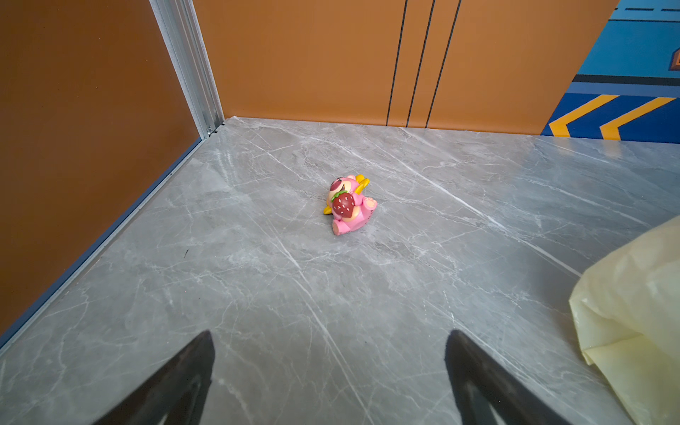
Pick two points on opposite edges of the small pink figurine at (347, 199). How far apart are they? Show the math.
True span ≈ 5.1 cm
Edge pixels: (340, 178), (357, 228)
Span in pixels = √((357 - 340)² + (228 - 178)²) = 53 px
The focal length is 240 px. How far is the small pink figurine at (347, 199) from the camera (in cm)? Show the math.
Distance = focal length · true span / span in pixels = 240 · 5.1 / 53 = 23.1 cm
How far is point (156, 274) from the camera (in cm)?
21.1
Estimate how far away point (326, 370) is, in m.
0.160
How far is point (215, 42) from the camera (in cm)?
39.3
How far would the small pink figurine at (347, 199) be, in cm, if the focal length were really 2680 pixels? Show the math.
Distance = focal length · true span / span in pixels = 2680 · 5.1 / 53 = 257.9 cm
